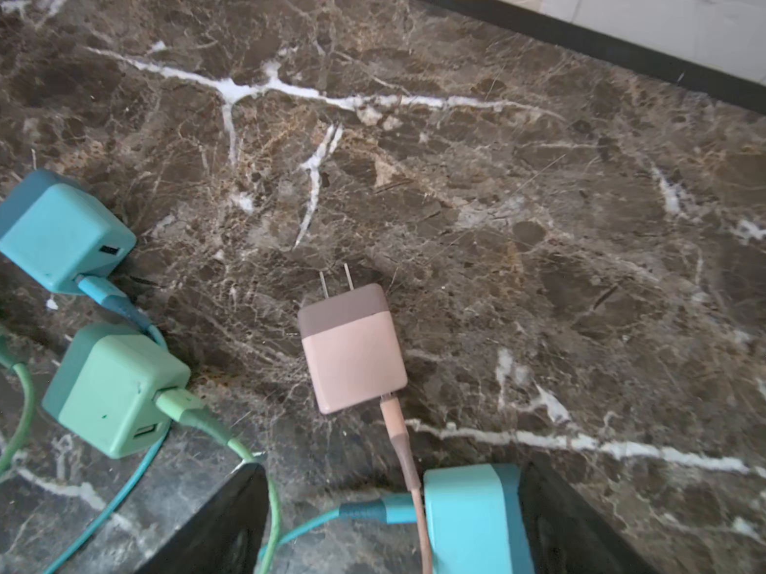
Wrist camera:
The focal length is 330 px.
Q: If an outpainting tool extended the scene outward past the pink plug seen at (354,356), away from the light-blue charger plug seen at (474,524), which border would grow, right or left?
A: left
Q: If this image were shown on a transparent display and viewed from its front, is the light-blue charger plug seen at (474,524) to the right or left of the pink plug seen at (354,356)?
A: right
